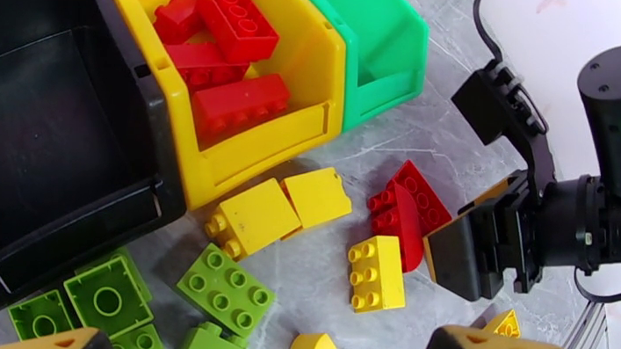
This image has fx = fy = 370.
Q: A tool is carried from the yellow lego @ (x=249, y=221) straight over to the yellow brick @ (x=374, y=258). Does it head right or left in the picture?
A: Right
Q: If the yellow brick @ (x=374, y=258) is struck on the side facing toward the yellow lego @ (x=249, y=221), which way does it get knocked from the camera's view, right or left?
A: Right
